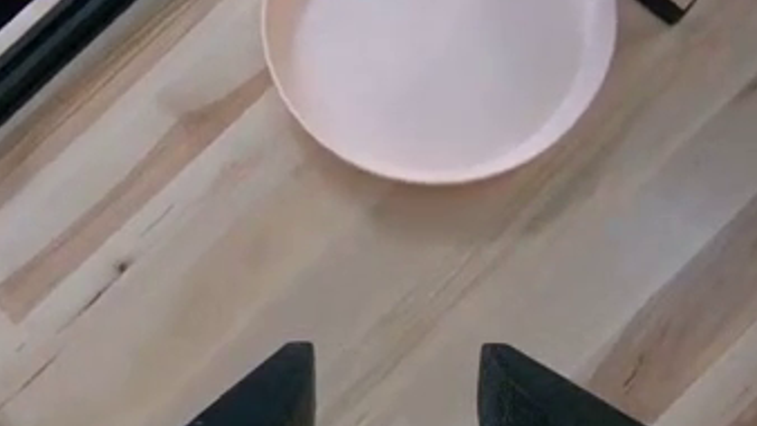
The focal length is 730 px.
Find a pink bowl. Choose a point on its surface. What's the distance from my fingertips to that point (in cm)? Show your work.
Where the fingertips would meet: at (407, 377), depth ≈ 11.0 cm
Pink bowl: at (437, 7), depth ≈ 40.4 cm
Forward = object depth - fingertip depth = 40.4 - 11.0 = 29.4 cm
Right of the fingertips ≈ 4.4 cm
Down from the fingertips ≈ -15.4 cm
Total distance = √(forward² + right² + down²) = √(29.4² + 4.4² + (-15.4)²) = 33.5 cm
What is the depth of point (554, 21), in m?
0.396
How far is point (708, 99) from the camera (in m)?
0.385
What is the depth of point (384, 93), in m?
0.399
